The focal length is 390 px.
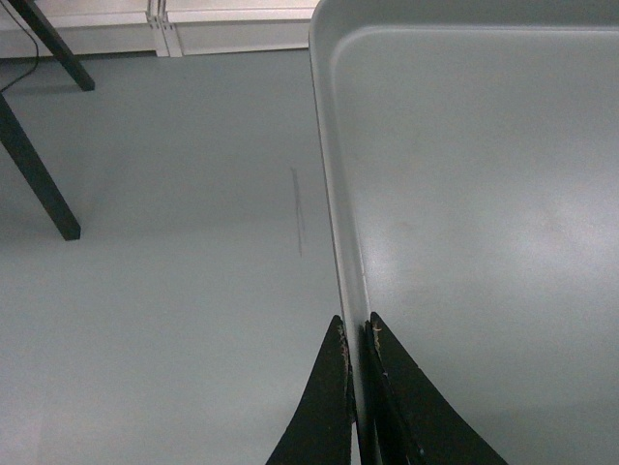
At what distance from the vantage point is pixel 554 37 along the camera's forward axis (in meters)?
0.159

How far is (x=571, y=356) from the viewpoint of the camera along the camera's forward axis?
0.110 meters

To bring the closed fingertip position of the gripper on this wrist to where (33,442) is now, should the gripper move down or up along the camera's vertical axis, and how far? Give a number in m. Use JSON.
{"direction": "down", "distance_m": 0.386}

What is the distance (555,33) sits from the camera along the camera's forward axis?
0.524ft

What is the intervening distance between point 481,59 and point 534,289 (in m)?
0.094

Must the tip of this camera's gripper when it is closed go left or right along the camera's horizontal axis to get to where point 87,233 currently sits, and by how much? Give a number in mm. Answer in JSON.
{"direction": "left", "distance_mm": 605}

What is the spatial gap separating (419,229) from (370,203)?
0.016 metres

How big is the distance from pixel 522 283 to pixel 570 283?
17 mm

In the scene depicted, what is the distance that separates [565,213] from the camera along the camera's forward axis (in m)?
0.120

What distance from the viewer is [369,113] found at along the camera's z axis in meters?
0.131

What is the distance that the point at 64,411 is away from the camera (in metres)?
0.813

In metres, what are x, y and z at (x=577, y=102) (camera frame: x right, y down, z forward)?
(0.096, -0.051, 0.142)

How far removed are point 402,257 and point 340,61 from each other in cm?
7.5

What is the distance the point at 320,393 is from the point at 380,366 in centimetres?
1.4

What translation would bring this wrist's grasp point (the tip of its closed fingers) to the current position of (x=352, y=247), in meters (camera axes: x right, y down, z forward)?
(0.001, -0.021, 0.010)

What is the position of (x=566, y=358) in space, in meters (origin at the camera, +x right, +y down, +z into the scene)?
(0.071, 0.034, 0.110)

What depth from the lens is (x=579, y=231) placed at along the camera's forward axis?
117mm

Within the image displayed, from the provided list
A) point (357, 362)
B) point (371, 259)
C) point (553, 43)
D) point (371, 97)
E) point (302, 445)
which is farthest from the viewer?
point (553, 43)

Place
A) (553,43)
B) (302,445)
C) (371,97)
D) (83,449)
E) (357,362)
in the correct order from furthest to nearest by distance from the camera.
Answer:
(83,449), (553,43), (371,97), (357,362), (302,445)

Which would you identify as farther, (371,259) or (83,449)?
(83,449)

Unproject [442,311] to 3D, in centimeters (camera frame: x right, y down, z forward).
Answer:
(3.3, 1.9, 10.4)

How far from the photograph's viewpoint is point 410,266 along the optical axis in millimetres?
109

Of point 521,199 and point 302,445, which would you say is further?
point 521,199

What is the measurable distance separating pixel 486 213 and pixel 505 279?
0.022 meters

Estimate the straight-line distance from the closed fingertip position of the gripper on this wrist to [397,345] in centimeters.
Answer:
1.9

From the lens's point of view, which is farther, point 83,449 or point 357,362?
point 83,449

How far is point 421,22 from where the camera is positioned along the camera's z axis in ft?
0.500
